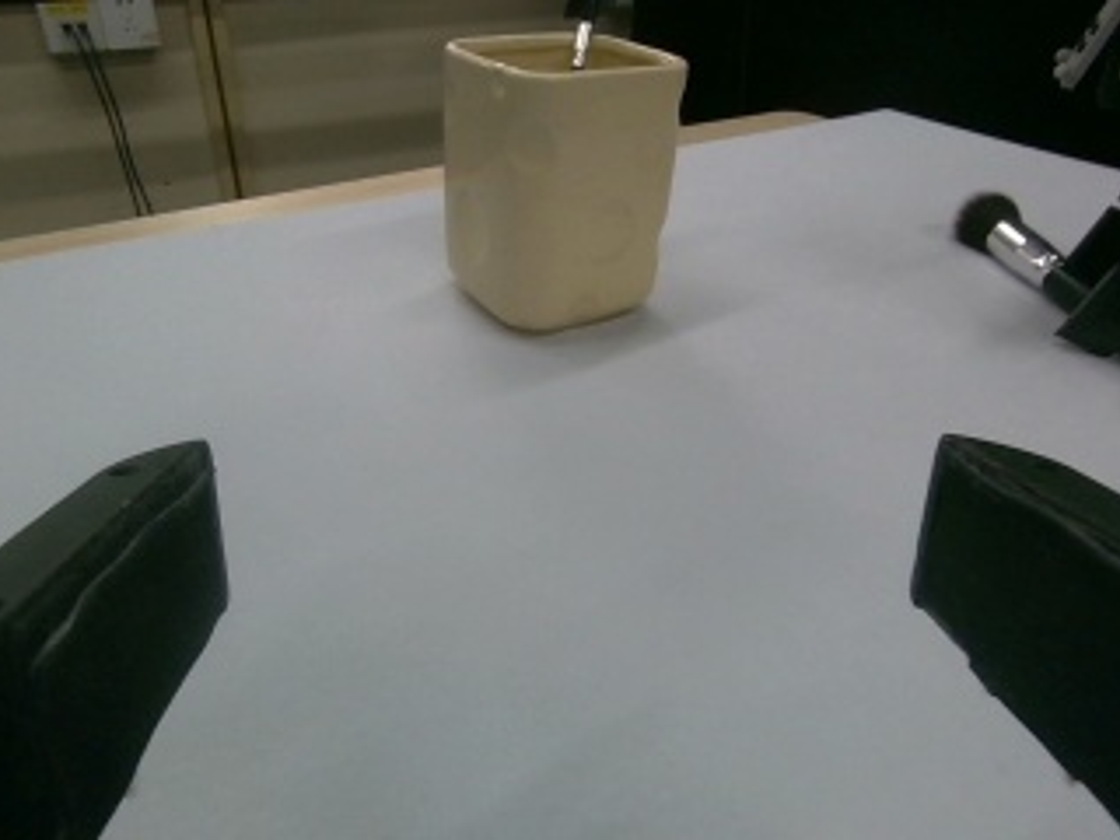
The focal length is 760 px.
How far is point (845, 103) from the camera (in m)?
1.299
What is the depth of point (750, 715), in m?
0.187
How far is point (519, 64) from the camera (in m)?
0.336
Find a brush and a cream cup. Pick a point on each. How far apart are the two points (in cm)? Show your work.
Brush: pixel (1006, 243), depth: about 39.9 cm
Cream cup: pixel (561, 173), depth: about 28.8 cm
Gap in the image plane: about 24.5 cm
Depth gap = 39.9 - 28.8 = 11.1 cm
Distance = sqrt(gap in the image plane^2 + depth gap^2) = sqrt(24.5^2 + 11.1^2) = 26.9 cm
